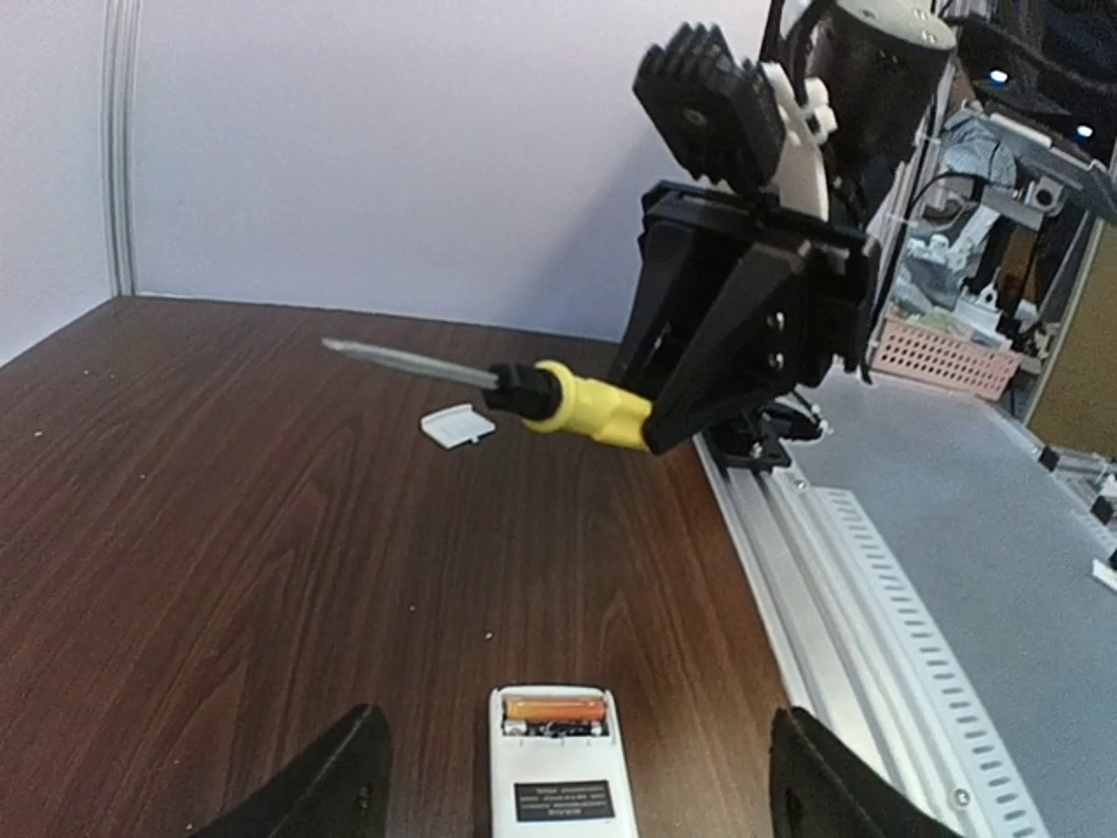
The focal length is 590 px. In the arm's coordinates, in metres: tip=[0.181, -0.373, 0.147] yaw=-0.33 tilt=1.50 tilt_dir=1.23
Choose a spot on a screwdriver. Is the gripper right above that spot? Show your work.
Screwdriver: pixel (585, 405)
Going straight down, the gripper lands: below the image
Offset right in the image ≈ -0.002 m
Offset up in the image ≈ 0.088 m
Image right, in the arm's axes = (cos(yaw), sin(yaw)) = (cos(-0.33), sin(-0.33)) = (0.946, -0.324)
Image up, in the arm's axes = (-sin(yaw), cos(yaw)) = (0.324, 0.946)
Move = offset right × image right + offset up × image up = -0.002 × (0.946, -0.324) + 0.088 × (0.324, 0.946) = (0.027, 0.084) m
Goal = tip + move = (0.181, -0.373) + (0.027, 0.084) = (0.208, -0.289) m
Distance to move = √(0.027² + 0.084²) = 0.088 m
Lined up (within 0.02 m)? 0.088 ≥ 0.02, so no
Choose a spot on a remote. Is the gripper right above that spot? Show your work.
Remote: pixel (555, 786)
Going straight down, the gripper lands: below the image
Offset right in the image ≈ 0.009 m
Offset up in the image ≈ 0.054 m
Image right, in the arm's axes = (cos(yaw), sin(yaw)) = (cos(-0.33), sin(-0.33)) = (0.946, -0.324)
Image up, in the arm's axes = (-sin(yaw), cos(yaw)) = (0.324, 0.946)
Move = offset right × image right + offset up × image up = 0.009 × (0.946, -0.324) + 0.054 × (0.324, 0.946) = (0.026, 0.048) m
Goal = tip + move = (0.181, -0.373) + (0.026, 0.048) = (0.207, -0.325) m
Distance to move = √(0.026² + 0.048²) = 0.055 m
Lined up (within 0.02 m)? 0.055 ≥ 0.02, so no
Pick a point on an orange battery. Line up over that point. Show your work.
Orange battery: pixel (554, 711)
Going straight down, the gripper lands: below the image
Offset right in the image ≈ 0.007 m
Offset up in the image ≈ 0.092 m
Image right, in the arm's axes = (cos(yaw), sin(yaw)) = (cos(-0.33), sin(-0.33)) = (0.946, -0.324)
Image up, in the arm's axes = (-sin(yaw), cos(yaw)) = (0.324, 0.946)
Move = offset right × image right + offset up × image up = 0.007 × (0.946, -0.324) + 0.092 × (0.324, 0.946) = (0.036, 0.085) m
Goal = tip + move = (0.181, -0.373) + (0.036, 0.085) = (0.217, -0.288) m
Distance to move = √(0.036² + 0.085²) = 0.092 m
Already lined up (within 0.02 m)? 0.092 ≥ 0.02, so no
